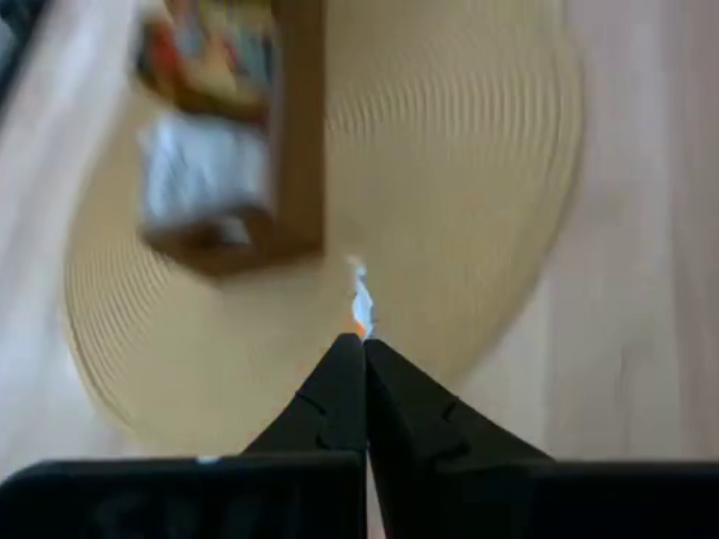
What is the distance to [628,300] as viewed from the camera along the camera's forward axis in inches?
7.92

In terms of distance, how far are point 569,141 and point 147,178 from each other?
21.2 cm

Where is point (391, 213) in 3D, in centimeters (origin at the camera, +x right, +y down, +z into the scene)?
(1.6, -2.9, 25.6)

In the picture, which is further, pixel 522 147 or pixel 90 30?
pixel 90 30

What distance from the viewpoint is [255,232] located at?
248mm

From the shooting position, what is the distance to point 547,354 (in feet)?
0.675

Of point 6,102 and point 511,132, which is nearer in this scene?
point 511,132

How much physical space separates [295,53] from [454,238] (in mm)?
152

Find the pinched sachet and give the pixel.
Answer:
(358, 304)

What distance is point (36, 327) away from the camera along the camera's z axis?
1.138 ft

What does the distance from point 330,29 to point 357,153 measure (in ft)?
0.354

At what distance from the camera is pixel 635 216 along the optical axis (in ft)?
0.693

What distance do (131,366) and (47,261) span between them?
149 mm

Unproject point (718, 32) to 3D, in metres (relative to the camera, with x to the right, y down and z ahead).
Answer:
(0.157, -0.104, 0.225)

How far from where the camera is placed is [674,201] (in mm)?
207

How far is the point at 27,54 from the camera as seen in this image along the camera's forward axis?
1.725 feet

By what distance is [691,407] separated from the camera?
181mm

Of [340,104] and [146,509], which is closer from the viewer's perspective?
[146,509]
